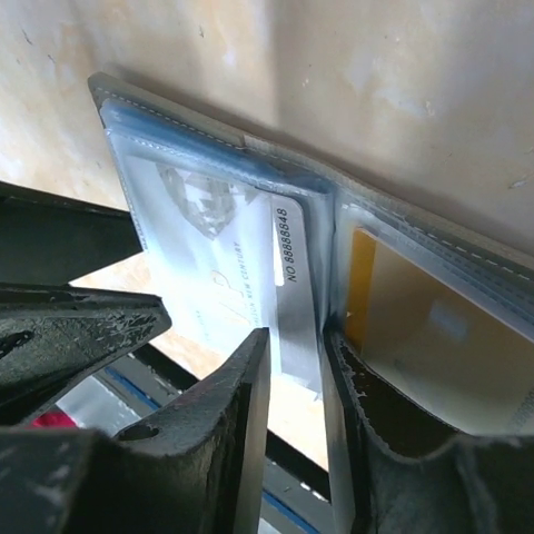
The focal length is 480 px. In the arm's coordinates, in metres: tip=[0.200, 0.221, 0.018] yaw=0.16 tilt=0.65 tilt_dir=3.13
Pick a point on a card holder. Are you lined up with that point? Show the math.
Card holder: pixel (523, 350)
Where the gripper would land if lowered straight down: (296, 336)
Gap right in the picture ≈ 0.057 m
Gap up in the picture ≈ 0.035 m, ignoring height (the point only appears below the landing spot because of the viewpoint)
Picture right, in the arm's axes = (cos(yaw), sin(yaw)) = (cos(0.16), sin(0.16)) = (0.987, 0.159)
Picture up, in the arm's axes = (-sin(yaw), cos(yaw)) = (-0.159, 0.987)
Move = gap right * picture right + gap up * picture up = 0.057 * (0.987, 0.159) + 0.035 * (-0.159, 0.987) = (0.051, 0.044) m
Goal = tip + move = (0.200, 0.221) + (0.051, 0.044) = (0.251, 0.265) m
Distance to move = sqrt(0.051^2 + 0.044^2) = 0.067 m
Lined up (within 0.02 m)? 0.067 >= 0.02, so no
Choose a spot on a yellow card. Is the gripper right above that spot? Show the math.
Yellow card: pixel (491, 383)
Where the gripper would land if lowered straight down: (296, 336)
Gap right in the picture ≈ 0.055 m
Gap up in the picture ≈ 0.021 m, ignoring height (the point only appears below the landing spot because of the viewpoint)
Picture right, in the arm's axes = (cos(yaw), sin(yaw)) = (cos(0.16), sin(0.16)) = (0.987, 0.159)
Picture up, in the arm's axes = (-sin(yaw), cos(yaw)) = (-0.159, 0.987)
Move = gap right * picture right + gap up * picture up = 0.055 * (0.987, 0.159) + 0.021 * (-0.159, 0.987) = (0.051, 0.029) m
Goal = tip + move = (0.200, 0.221) + (0.051, 0.029) = (0.251, 0.250) m
Distance to move = sqrt(0.051^2 + 0.029^2) = 0.059 m
Lined up (within 0.02 m)? 0.059 >= 0.02, so no
